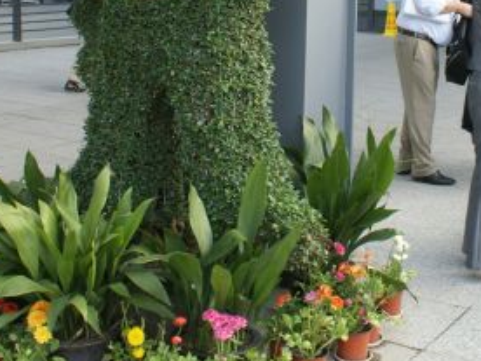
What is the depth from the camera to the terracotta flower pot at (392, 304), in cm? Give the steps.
Opposite edges: (395, 291), (395, 317)
Actual size parallel to the image plane ≈ 11.5 cm
Apparent size = 317 − 291 = 26 px
Focal length ≈ 910 px
Depth = focal length × actual size / apparent size = 910 × 11.5 / 26 = 402.5 cm
